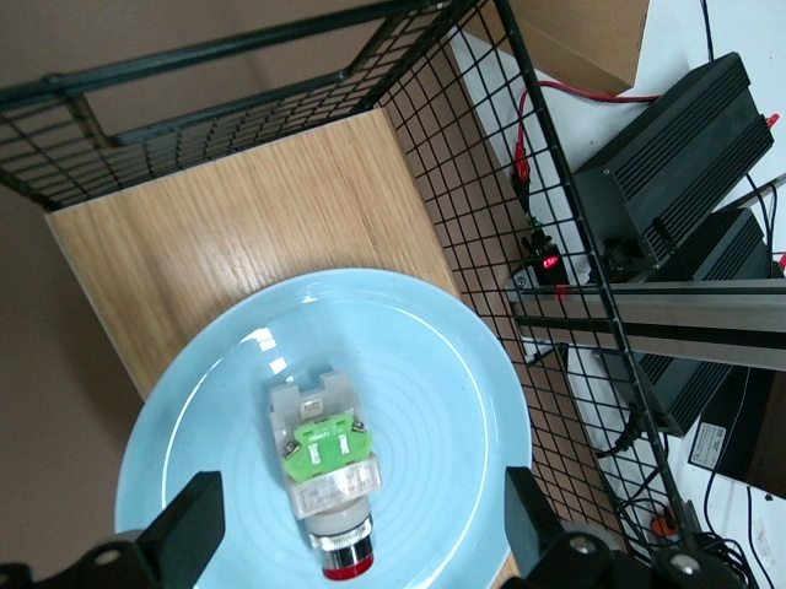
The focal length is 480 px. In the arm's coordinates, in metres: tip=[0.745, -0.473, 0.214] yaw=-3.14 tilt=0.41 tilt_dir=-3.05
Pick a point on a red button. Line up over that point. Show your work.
Red button: pixel (323, 474)
Where the gripper would land: (344, 453)
Gap right in the image ≈ -0.008 m
Gap up in the image ≈ -0.007 m
Image right, in the arm's axes = (cos(yaw), sin(yaw)) = (cos(-3.14), sin(-3.14)) = (-1.000, -0.002)
Image up, in the arm's axes = (-sin(yaw), cos(yaw)) = (0.002, -1.000)
Move = gap right × image right + gap up × image up = -0.008 × (-1.000, -0.002) + (-0.007) × (0.002, -1.000) = (0.008, 0.007) m
Target = tip + move = (0.745, -0.473) + (0.008, 0.007) = (0.753, -0.466) m
Length of the move = √(0.008² + 0.007²) = 0.011 m
Lined up already (within 0.02 m)? 0.011 < 0.02, so yes
